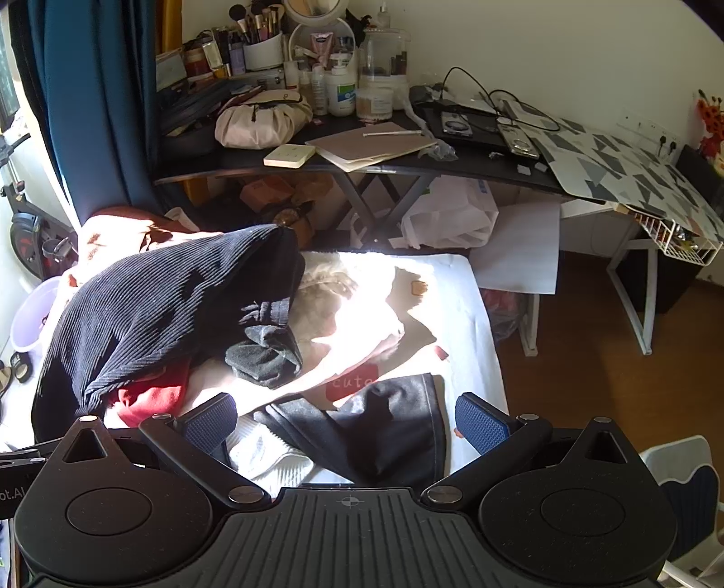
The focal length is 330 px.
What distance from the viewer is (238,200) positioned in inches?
42.22

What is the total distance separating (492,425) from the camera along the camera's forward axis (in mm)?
98

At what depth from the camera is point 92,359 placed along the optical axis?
47.7 centimetres

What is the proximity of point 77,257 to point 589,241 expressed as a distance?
2.45 meters

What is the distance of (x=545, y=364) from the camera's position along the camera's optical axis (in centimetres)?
111.9

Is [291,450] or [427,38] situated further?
[427,38]

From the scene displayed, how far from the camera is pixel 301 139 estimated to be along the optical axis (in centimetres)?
72.3

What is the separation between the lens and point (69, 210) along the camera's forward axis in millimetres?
704

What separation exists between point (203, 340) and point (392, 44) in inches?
36.48

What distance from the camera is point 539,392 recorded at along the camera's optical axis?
1053mm

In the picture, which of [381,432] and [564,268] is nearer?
[381,432]

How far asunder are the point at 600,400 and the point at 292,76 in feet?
5.08

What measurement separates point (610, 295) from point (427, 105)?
4.373ft

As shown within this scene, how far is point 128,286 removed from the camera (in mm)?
483

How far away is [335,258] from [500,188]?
2.813 feet

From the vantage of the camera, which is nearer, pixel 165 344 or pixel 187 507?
pixel 187 507

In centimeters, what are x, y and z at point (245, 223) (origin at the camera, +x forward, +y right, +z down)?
(102.0, -31.5, -28.9)

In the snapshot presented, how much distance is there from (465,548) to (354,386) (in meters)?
0.54

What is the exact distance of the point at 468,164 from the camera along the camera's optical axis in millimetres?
645

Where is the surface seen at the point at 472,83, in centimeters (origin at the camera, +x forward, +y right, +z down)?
(88.2, 42.9, -77.5)

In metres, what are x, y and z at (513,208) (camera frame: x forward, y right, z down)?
(1.023, 0.581, -0.363)

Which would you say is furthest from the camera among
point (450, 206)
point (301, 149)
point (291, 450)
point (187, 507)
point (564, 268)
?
point (564, 268)

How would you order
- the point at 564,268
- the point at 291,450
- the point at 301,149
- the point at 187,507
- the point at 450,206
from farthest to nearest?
the point at 564,268 → the point at 450,206 → the point at 301,149 → the point at 291,450 → the point at 187,507
